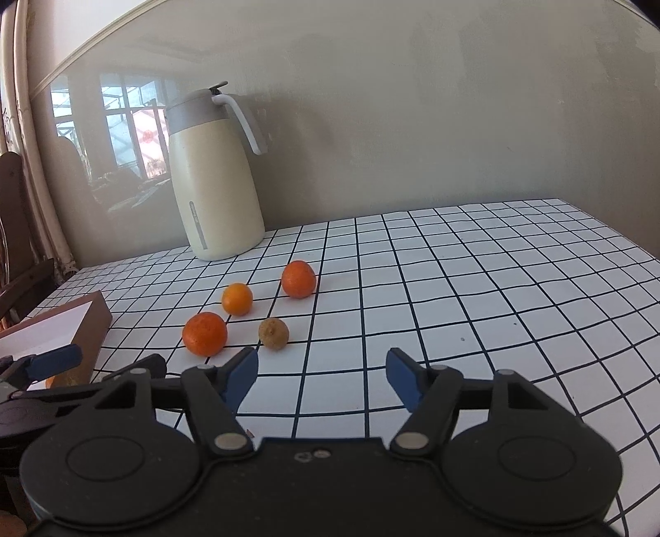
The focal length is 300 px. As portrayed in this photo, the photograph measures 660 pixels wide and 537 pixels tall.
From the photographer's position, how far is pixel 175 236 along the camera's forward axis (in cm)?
59.8

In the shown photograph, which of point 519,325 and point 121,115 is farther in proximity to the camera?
point 121,115

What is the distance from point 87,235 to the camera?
0.618 m

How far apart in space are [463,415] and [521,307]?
142 millimetres

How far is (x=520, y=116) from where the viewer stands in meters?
0.425

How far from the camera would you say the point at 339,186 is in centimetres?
52.7

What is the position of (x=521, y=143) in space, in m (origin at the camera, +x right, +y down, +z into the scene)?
(0.372, -0.257, 0.448)

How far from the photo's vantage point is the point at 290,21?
39.0cm

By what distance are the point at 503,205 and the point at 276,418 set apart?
0.498 meters

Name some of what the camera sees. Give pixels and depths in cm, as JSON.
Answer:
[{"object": "brown box", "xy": [62, 326], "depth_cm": 32.3}, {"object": "small brown fruit", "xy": [274, 332], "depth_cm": 24.6}]

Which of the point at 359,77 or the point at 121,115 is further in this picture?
the point at 121,115

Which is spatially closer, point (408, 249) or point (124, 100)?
point (408, 249)

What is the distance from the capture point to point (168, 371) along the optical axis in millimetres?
249

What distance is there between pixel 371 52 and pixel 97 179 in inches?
25.23

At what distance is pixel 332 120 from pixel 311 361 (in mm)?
412

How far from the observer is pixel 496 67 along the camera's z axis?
38.9 centimetres

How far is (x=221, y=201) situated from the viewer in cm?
42.6

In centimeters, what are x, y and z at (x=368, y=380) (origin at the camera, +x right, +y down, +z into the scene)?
(3.2, 7.0, 20.9)
